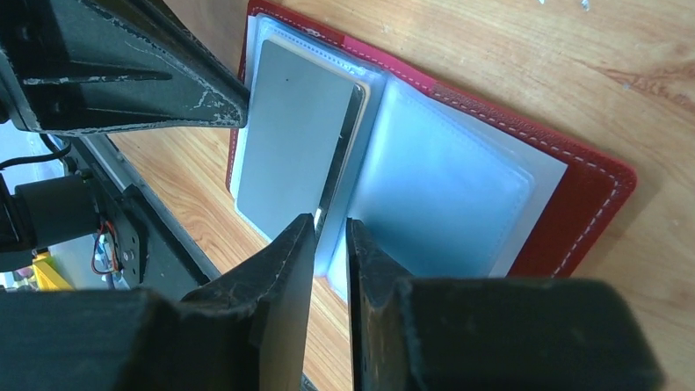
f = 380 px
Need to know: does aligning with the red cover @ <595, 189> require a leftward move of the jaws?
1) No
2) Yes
1) No
